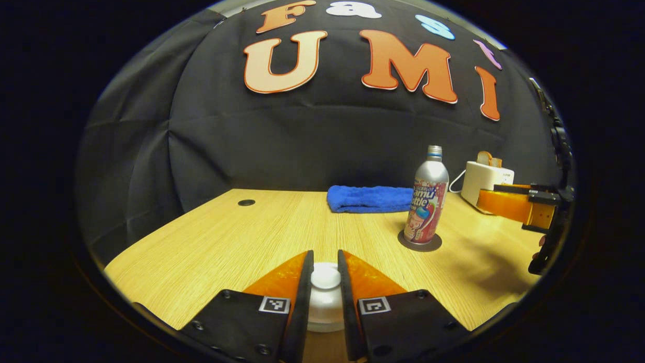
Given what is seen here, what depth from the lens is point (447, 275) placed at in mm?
158

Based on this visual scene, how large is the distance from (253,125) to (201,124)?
0.759ft

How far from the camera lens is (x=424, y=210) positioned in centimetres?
24.8

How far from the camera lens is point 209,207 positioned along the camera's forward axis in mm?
426

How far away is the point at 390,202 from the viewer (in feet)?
1.430

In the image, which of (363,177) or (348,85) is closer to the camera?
(348,85)

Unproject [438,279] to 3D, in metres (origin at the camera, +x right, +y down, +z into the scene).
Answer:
(0.169, 0.161, 0.157)

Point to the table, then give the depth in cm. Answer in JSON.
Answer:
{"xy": [223, 238], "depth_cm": 27.3}

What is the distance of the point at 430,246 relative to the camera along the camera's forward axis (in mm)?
246

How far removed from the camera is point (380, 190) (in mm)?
514

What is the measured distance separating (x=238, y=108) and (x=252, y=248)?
1.698ft

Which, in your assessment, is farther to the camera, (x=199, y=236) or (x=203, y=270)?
(x=199, y=236)

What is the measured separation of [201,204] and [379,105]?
804 millimetres

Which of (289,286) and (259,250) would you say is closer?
(289,286)

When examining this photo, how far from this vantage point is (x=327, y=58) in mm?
409

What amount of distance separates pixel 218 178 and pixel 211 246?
1.385 ft

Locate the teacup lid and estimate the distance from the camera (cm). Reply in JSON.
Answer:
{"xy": [326, 293], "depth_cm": 8.6}

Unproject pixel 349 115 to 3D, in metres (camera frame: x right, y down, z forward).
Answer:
(0.085, -0.235, 0.483)

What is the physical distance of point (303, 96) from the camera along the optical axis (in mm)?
471
